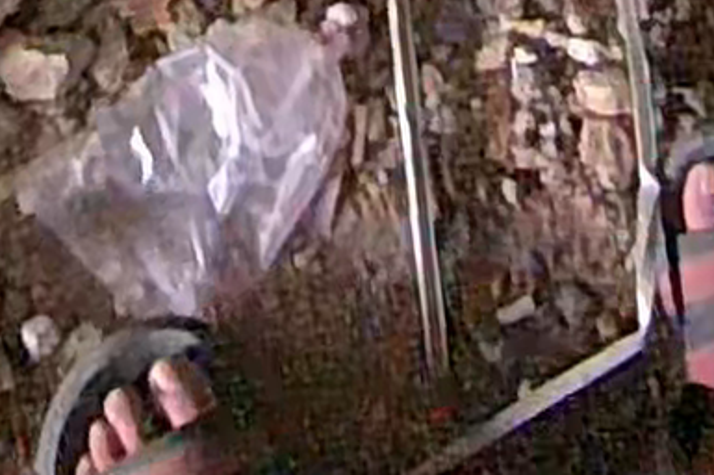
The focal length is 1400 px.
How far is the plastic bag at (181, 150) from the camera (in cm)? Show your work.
Edges: (72, 257), (346, 35)
Actual size ~ 17.6 cm
Size in the image = sqrt((346 - 72)**2 + (257 - 35)**2) = 353 px
Depth = focal length * actual size / size in the image = 1400 * 17.6 / 353 = 69.8 cm
